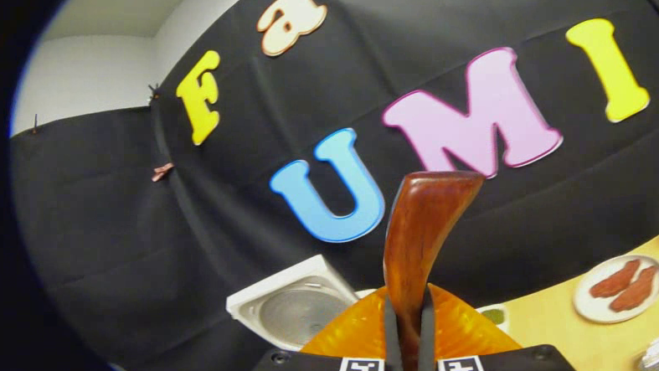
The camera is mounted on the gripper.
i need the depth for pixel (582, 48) Roughly 32.8 cm.
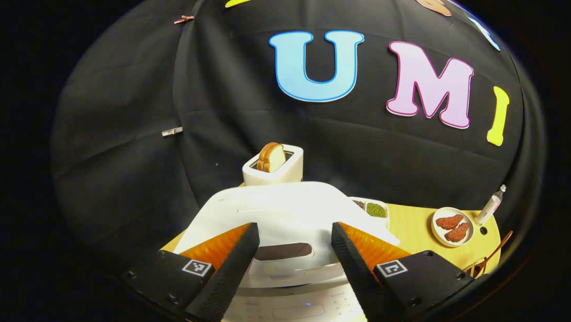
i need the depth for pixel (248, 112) Roughly 60.4 cm.
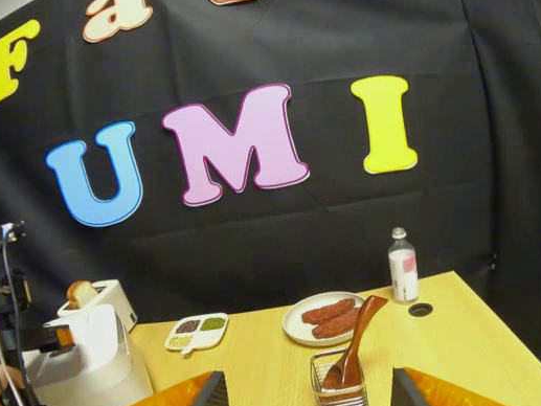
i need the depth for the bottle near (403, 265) Roughly 65.2 cm.
